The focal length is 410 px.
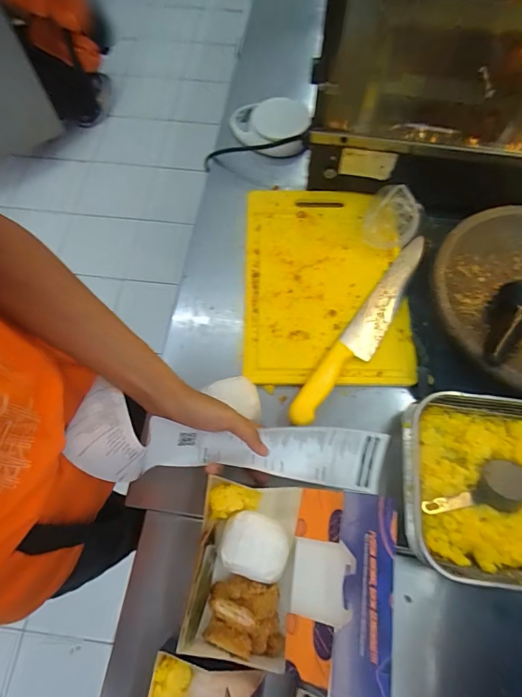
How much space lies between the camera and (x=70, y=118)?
5.511ft

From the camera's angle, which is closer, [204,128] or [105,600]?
[105,600]

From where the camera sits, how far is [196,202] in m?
1.76

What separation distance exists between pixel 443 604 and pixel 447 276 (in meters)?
0.41

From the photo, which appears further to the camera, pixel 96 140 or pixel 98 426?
pixel 96 140

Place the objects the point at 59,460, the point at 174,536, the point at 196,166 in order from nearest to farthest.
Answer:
1. the point at 59,460
2. the point at 174,536
3. the point at 196,166

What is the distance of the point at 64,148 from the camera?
171.8 centimetres

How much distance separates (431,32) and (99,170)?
5.255 ft

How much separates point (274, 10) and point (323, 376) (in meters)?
1.15

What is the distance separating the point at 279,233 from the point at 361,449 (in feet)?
1.19

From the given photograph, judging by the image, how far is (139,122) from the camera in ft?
5.93

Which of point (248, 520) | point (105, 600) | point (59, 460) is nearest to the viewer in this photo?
point (59, 460)

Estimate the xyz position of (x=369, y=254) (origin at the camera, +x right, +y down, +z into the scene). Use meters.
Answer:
(0.172, -0.149, 0.644)

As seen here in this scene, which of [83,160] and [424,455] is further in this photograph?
[83,160]

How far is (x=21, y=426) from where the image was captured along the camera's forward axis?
0.36m

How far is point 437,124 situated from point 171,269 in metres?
1.23

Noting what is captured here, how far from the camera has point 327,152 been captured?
62.1 cm

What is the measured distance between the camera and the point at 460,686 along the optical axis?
0.45 meters

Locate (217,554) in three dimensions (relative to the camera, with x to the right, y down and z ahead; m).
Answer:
(-0.051, 0.242, 0.480)

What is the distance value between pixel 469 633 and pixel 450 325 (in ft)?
1.18

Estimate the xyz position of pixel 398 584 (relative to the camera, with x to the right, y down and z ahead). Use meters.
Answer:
(0.162, 0.278, 0.479)

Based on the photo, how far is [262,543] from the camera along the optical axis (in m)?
0.46

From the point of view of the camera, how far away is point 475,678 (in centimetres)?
44.4
